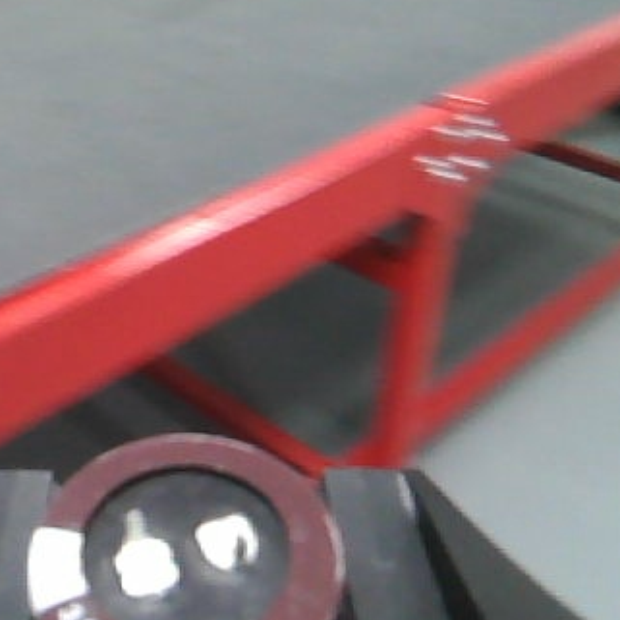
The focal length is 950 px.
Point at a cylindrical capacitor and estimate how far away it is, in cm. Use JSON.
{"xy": [188, 563], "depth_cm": 9.6}
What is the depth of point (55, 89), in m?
1.099
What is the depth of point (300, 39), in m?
1.073
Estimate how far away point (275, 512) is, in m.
0.101
